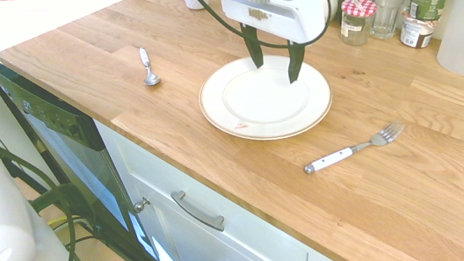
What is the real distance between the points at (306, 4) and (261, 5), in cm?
9.6
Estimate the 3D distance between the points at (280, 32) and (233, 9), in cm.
10.8
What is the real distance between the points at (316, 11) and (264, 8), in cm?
9.4
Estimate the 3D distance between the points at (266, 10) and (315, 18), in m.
0.09
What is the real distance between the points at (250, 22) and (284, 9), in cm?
8.7
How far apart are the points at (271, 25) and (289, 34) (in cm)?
3.6
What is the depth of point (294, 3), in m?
0.47
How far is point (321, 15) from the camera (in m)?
0.49
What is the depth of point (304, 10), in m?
0.47
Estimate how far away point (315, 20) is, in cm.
48.5
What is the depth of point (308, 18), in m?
0.48
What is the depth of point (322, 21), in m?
0.50
